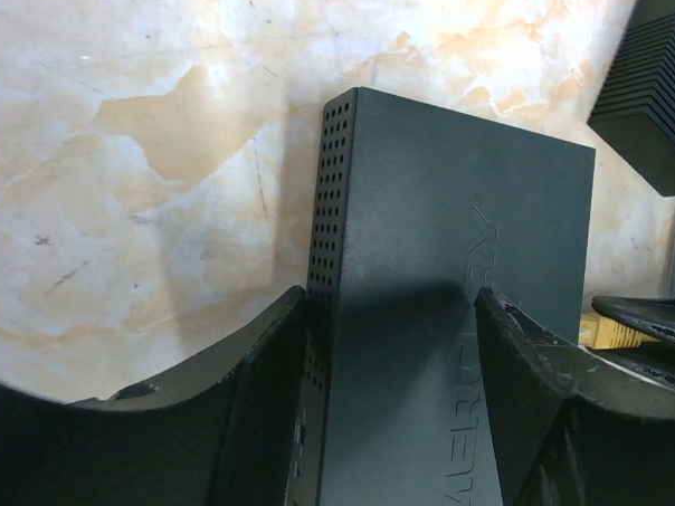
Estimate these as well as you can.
Before grasping the yellow plug @ (602, 333), should you move the gripper right?
Yes

Relative to the gripper, how far over to the left or right is the ribbed black switch box @ (672, 97)? Reply in plain English.
115 millimeters right to line up with the ribbed black switch box @ (672, 97).

How far is it, along the gripper's heading, from the fingertips to the ribbed black switch box @ (672, 97)? Tell me briefly.
92 millimeters in the pointing direction.

Approach-axis distance from fingertips to the yellow plug @ (602, 333), please. Tell me briefly.
17 millimeters in the pointing direction.

